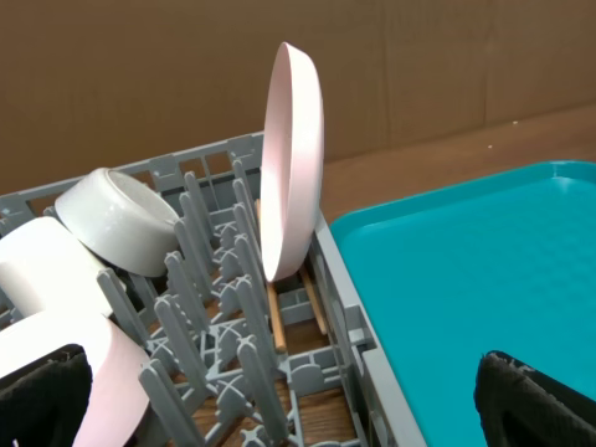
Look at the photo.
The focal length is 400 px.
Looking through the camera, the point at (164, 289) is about 0.380 m away.
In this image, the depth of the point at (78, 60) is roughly 0.509 m.
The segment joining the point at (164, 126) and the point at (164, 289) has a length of 0.283 m.
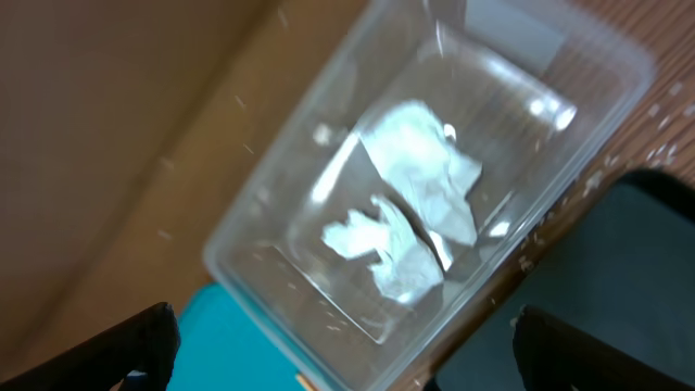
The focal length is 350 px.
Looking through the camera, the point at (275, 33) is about 0.407 m away.
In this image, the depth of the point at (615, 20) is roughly 0.297 m.
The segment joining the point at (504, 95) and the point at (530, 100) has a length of 0.023 m.
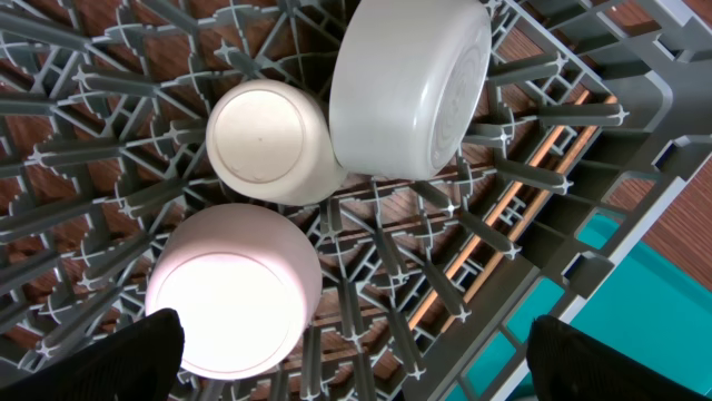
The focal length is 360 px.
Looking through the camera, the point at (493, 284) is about 0.304 m away.
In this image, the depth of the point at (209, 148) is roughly 0.177 m.
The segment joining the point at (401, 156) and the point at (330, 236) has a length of 0.113 m.
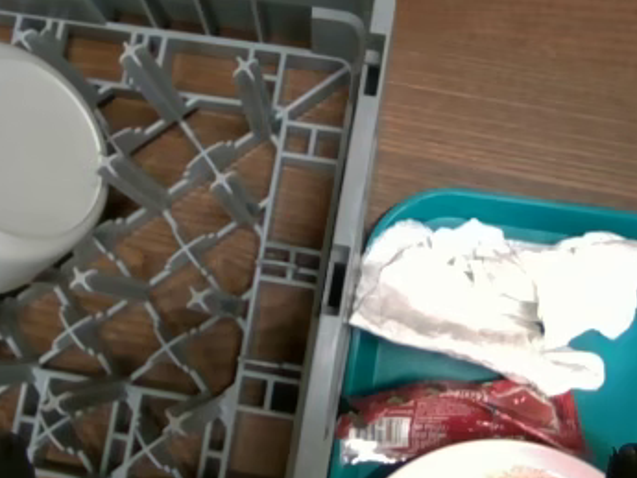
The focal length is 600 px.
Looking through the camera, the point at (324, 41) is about 0.333 m away.
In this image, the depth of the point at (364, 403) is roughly 0.306 m.
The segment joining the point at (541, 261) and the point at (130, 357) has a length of 0.232 m.
